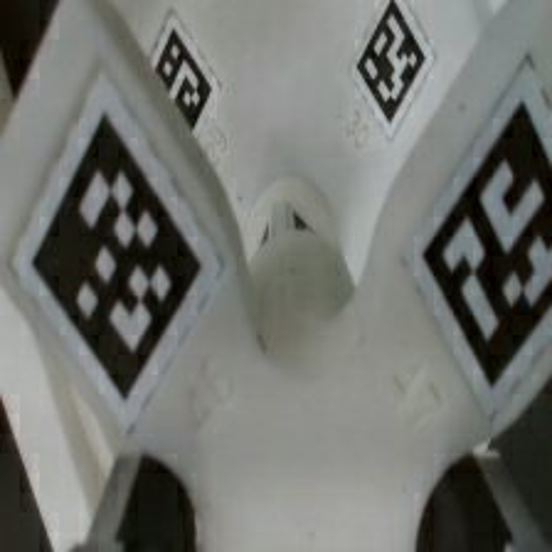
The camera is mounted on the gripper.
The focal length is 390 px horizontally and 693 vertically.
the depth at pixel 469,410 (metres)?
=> about 0.07 m
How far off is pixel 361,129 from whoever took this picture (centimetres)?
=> about 17 cm
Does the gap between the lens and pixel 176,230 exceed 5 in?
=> no
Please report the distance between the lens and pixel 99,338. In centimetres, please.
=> about 6 cm
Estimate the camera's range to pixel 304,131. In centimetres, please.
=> about 17 cm
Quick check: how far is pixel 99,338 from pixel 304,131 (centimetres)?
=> about 12 cm
